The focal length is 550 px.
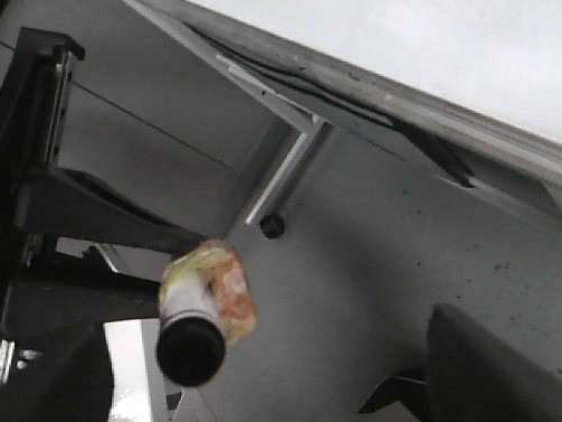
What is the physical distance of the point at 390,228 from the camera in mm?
1242

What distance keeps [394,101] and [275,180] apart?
1.12 metres

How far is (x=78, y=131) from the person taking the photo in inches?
41.57

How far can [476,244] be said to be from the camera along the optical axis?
3.647 feet

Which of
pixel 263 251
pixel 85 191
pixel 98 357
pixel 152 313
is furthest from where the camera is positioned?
pixel 263 251

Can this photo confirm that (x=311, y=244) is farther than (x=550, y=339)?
Yes

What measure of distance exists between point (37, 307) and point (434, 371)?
0.496ft

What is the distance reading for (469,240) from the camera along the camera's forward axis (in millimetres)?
1123

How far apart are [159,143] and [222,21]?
0.81 meters

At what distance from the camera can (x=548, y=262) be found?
40.07 inches

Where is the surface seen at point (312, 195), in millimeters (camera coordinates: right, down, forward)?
(80, -40, 1401)

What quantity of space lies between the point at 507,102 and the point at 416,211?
1.00 m

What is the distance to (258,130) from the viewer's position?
132.6cm

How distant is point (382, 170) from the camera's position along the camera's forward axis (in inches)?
51.24

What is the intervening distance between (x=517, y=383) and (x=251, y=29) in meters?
0.34

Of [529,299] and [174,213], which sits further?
[174,213]

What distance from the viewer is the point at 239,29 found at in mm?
391

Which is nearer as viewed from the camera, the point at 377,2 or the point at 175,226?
the point at 175,226

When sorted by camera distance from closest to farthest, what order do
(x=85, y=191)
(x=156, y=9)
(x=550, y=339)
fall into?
(x=85, y=191)
(x=156, y=9)
(x=550, y=339)

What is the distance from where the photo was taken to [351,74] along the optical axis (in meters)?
0.32

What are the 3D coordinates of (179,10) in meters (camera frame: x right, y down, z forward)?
(-0.085, -0.168, 0.457)

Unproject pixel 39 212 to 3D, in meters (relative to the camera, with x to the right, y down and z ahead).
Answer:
(-0.084, 0.000, 0.189)

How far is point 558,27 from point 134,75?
0.96 meters
